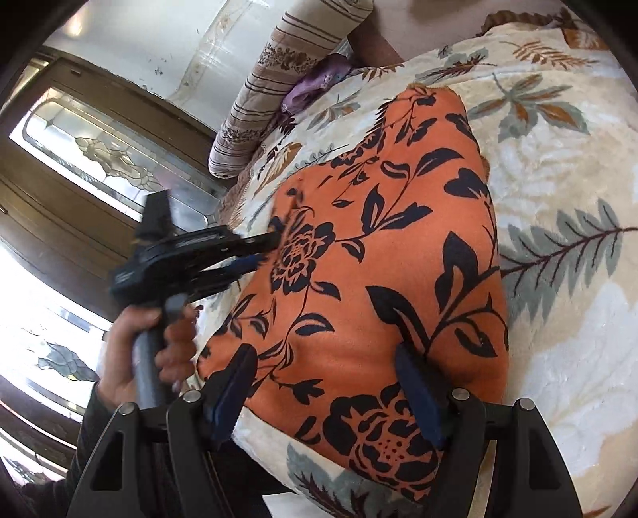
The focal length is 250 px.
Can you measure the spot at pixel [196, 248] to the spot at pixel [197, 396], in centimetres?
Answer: 14.1
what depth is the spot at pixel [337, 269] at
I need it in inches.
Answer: 6.0
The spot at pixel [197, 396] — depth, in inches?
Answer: 2.8
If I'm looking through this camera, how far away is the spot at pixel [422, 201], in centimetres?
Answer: 12.0
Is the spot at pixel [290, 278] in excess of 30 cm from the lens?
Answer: No.
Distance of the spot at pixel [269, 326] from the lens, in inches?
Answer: 7.3
